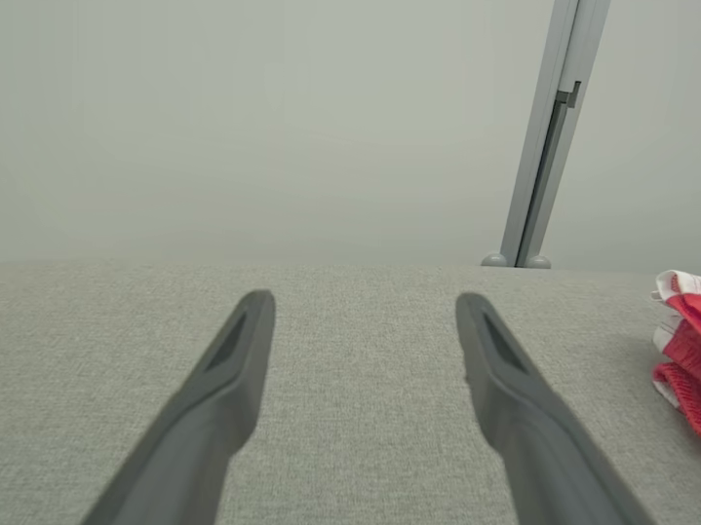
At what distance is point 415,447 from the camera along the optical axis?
0.767 ft

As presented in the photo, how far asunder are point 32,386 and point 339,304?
195 millimetres

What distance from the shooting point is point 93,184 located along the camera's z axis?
2.273 ft

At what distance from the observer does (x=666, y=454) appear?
0.757 ft

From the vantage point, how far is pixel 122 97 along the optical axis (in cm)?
63.7

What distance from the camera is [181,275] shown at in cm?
40.4

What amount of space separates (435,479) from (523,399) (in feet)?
0.541

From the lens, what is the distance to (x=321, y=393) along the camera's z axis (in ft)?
0.874

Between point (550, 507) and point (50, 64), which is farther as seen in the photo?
point (50, 64)

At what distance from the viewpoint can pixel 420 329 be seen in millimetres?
327

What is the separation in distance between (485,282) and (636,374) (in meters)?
0.142

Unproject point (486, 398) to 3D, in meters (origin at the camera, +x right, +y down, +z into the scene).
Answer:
(0.023, 0.024, 0.080)

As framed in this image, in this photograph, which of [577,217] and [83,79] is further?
[577,217]

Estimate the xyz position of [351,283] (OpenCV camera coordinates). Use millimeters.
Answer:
(1, 18, 394)

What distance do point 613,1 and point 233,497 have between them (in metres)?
0.673

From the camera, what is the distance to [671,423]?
9.84 inches

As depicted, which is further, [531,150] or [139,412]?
[531,150]

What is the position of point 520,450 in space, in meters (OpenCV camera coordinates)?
(0.026, 0.029, 0.071)

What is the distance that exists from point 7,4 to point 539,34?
0.652 metres

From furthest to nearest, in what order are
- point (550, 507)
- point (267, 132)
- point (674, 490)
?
point (267, 132)
point (674, 490)
point (550, 507)

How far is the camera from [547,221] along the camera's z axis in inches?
27.85

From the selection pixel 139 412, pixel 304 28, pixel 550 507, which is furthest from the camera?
pixel 304 28
